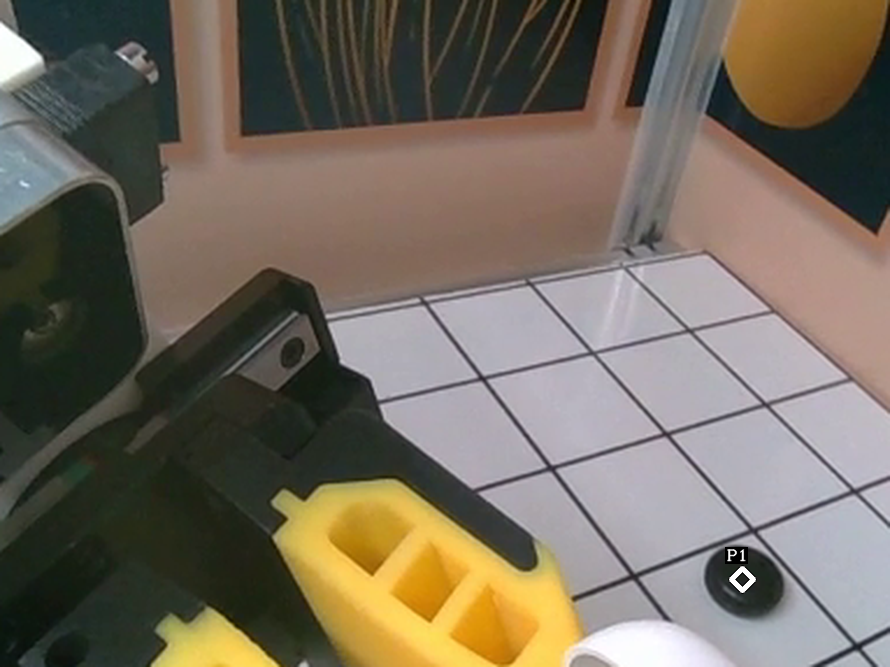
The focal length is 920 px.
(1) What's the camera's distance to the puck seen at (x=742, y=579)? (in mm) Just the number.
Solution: 559
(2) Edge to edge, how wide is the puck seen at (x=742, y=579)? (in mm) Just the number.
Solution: 49
